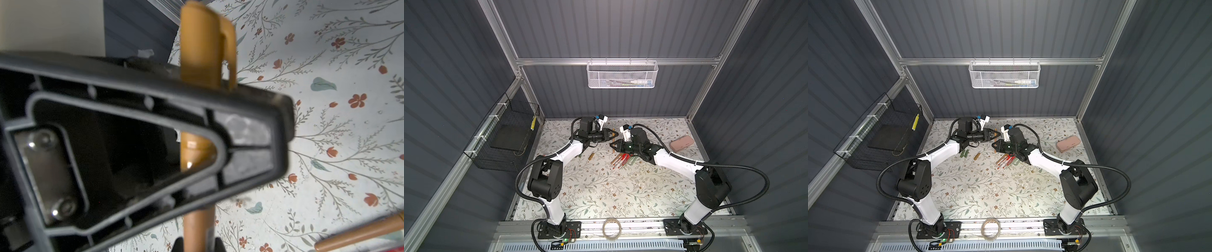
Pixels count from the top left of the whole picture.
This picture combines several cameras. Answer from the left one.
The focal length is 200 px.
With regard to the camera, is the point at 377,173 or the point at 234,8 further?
the point at 234,8

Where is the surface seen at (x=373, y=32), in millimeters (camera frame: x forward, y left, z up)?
(232, -198, 100)

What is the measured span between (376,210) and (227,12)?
1.418 ft

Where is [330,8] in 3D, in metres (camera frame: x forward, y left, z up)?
(0.279, -0.178, 0.150)

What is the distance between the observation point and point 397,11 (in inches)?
8.69

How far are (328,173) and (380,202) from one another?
49 millimetres

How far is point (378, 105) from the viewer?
0.21m

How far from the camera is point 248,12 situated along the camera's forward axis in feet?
1.33

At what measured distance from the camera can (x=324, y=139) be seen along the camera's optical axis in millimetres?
234

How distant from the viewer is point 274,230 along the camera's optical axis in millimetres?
244

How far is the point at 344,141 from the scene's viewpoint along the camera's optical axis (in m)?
0.22

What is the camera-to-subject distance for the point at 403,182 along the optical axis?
0.18m

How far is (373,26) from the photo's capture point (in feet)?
0.77

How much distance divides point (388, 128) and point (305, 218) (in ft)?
0.40

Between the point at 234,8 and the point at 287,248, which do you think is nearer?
the point at 287,248

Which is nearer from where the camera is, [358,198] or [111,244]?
[111,244]

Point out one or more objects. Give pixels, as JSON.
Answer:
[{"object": "golden-brown pen", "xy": [196, 226]}]

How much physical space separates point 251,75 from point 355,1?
157mm
